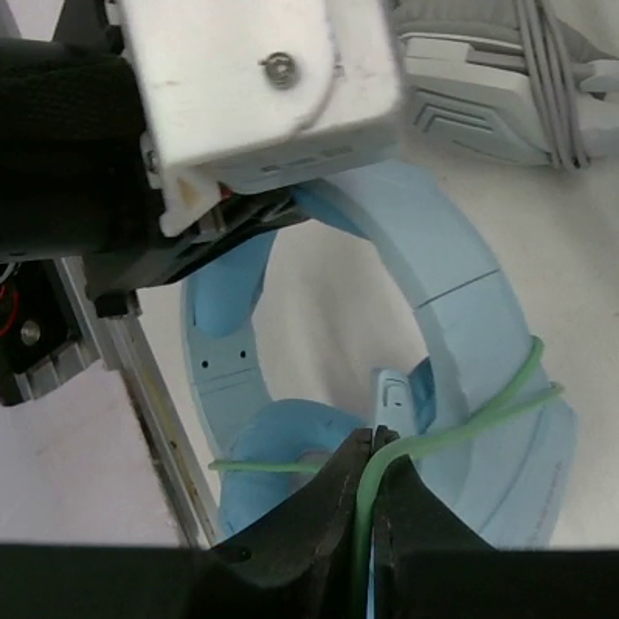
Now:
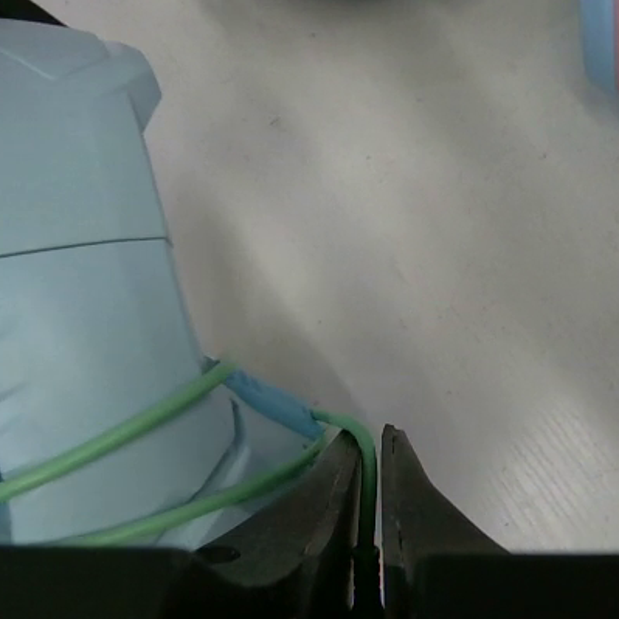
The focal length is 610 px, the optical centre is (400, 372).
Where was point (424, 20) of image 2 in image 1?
[538, 190]
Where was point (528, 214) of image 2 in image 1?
[598, 355]
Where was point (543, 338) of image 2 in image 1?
[595, 451]
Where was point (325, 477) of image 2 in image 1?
on the gripper
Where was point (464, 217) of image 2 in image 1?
[547, 347]
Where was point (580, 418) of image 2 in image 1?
[615, 516]
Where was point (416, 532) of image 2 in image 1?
on the gripper
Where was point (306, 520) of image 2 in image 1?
on the gripper
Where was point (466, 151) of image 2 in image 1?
[556, 296]
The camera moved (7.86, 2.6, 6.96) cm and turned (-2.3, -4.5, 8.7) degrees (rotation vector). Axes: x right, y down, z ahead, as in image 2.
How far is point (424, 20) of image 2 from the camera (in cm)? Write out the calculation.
Same point in image 1: (538, 190)
Lens distortion: small
Corrected for the turn = (538, 190) rotated by (2.3, 4.5, -8.7) degrees = (559, 136)
Disparity in x = 559 - 424 = 135 px
Pixels from centre = 559 - 400 = 159 px
Depth = (focal length * move right - pixels from centre * move ahead) / disparity = (610 * 7.86 - 159 * 6.96) / 135 = (4794.6 - 1106.64) / 135 = 3687.96 / 135 = 27.3 cm
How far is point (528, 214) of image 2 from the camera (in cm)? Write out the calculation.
Same point in image 1: (598, 355)
Lens distortion: small
Corrected for the turn = (598, 355) rotated by (2.3, 4.5, -8.7) degrees = (646, 295)
Disparity in x = 646 - 528 = 118 px
Pixels from centre = 646 - 400 = 246 px
Depth = (focal length * move right - pixels from centre * move ahead) / disparity = (610 * 7.86 - 246 * 6.96) / 118 = (4794.6 - 1712.16) / 118 = 3082.44 / 118 = 26.1 cm
